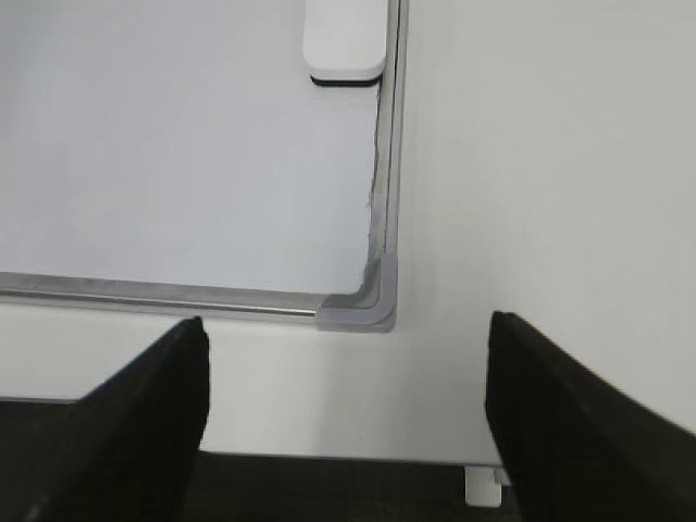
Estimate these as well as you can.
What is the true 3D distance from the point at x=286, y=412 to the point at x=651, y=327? It's about 214 mm.
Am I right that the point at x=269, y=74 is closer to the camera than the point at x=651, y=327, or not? No
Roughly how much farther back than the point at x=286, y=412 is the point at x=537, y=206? The point at x=537, y=206 sits 51 mm further back.
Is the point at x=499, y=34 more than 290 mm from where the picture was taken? Yes
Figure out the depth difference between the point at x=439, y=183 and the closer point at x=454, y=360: The point at x=439, y=183 is farther by 54 mm.
